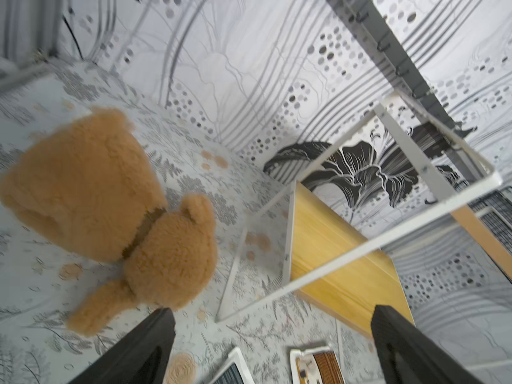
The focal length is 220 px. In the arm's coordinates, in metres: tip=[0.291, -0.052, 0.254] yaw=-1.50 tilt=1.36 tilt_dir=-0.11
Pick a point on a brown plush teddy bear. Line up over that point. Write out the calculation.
Brown plush teddy bear: at (81, 188)
Going straight down, the gripper lands: below the image
Gap right in the image: about -0.119 m
Gap up in the image: about 0.122 m
Image right, in the arm's axes = (cos(yaw), sin(yaw)) = (cos(-1.50), sin(-1.50)) = (0.071, -0.997)
Image up, in the arm's axes = (-sin(yaw), cos(yaw)) = (0.997, 0.071)
Move = gap right * image right + gap up * image up = -0.119 * (0.071, -0.997) + 0.122 * (0.997, 0.071) = (0.113, 0.127) m
Target = tip + move = (0.291, -0.052) + (0.113, 0.127) = (0.404, 0.075) m
Distance to move = sqrt(0.113^2 + 0.127^2) = 0.170 m
Lined up already (within 0.02 m)? 0.170 >= 0.02, so no
